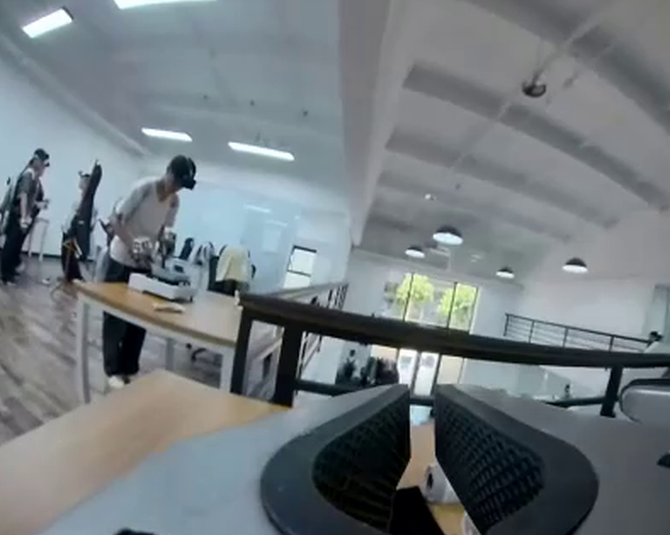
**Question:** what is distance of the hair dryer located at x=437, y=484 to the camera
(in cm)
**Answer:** 37.0 centimetres

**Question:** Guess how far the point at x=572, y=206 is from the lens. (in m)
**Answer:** 3.940 metres

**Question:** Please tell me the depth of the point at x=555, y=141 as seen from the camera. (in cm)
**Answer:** 267.3 centimetres

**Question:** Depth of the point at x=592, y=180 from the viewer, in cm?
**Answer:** 308.1 centimetres

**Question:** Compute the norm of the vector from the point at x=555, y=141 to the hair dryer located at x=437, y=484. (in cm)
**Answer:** 447.6 centimetres

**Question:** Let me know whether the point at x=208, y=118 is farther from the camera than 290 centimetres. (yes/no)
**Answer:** yes

